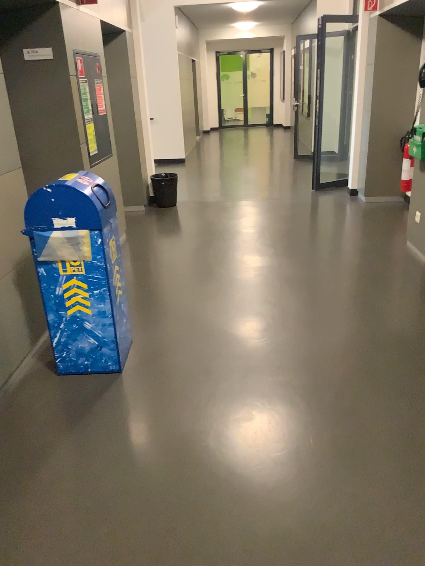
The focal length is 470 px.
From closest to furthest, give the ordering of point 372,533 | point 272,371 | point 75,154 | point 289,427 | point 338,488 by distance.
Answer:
point 372,533 → point 338,488 → point 289,427 → point 272,371 → point 75,154

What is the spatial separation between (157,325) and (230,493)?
153cm

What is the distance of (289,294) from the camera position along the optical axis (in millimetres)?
3539

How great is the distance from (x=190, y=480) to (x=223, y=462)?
0.54 ft

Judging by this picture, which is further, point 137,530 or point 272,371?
point 272,371

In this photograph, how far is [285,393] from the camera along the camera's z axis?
2420 mm

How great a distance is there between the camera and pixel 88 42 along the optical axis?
148 inches

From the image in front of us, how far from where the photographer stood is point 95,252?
8.05ft

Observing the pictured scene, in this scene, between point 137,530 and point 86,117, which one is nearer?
point 137,530

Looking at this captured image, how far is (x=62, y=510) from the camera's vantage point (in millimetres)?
1796

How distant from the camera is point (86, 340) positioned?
2.57m

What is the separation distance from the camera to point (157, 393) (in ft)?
8.11

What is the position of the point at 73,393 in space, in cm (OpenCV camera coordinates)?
(-74, 62, 250)

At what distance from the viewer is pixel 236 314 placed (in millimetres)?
3289

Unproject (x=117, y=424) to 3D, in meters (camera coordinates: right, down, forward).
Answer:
(-0.45, 0.71, 2.25)

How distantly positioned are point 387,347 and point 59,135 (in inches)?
114

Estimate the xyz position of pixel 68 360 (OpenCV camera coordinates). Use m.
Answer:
(-0.80, 0.47, 2.63)

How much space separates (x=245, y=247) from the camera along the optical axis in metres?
4.57

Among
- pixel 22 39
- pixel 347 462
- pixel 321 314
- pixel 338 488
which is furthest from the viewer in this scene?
pixel 22 39

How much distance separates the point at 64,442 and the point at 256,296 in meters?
1.82

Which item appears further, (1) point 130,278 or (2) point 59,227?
(1) point 130,278

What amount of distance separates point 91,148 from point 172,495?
314cm

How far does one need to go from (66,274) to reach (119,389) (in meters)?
0.68
